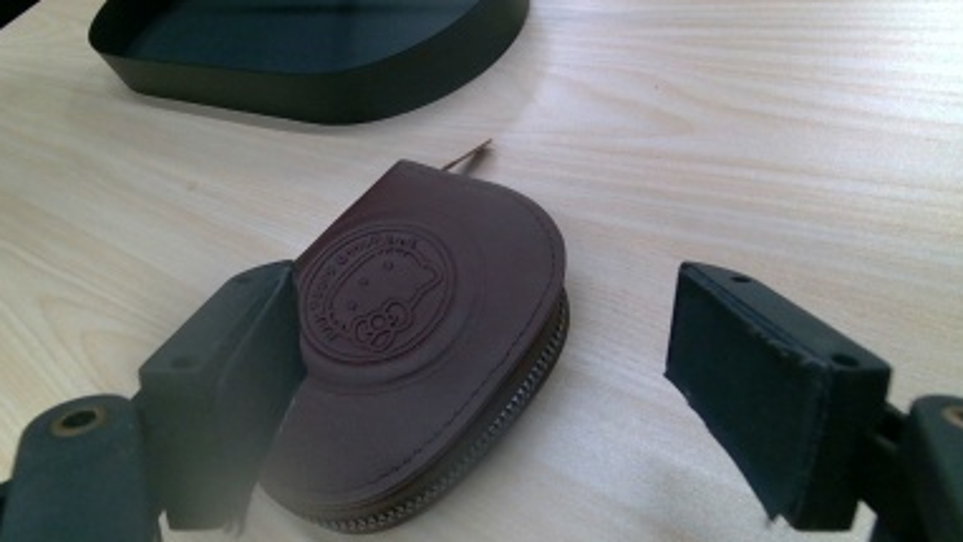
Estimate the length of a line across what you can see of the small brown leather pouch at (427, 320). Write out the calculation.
Real span: about 10.3 cm
Edges: (394, 523), (451, 175)
Span in pixels = sqrt((451 - 394)^2 + (523 - 175)^2) = 353 px
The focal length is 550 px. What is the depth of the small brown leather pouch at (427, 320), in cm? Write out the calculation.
Distance from the camera = focal length * real span / span in pixels = 550 * 10.3 / 353 = 16.0 cm
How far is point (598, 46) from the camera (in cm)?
23.9
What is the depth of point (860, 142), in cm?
17.4
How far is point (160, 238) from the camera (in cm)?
24.5
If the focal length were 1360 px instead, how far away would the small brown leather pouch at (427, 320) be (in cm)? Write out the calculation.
Distance from the camera = focal length * real span / span in pixels = 1360 * 10.3 / 353 = 39.7 cm
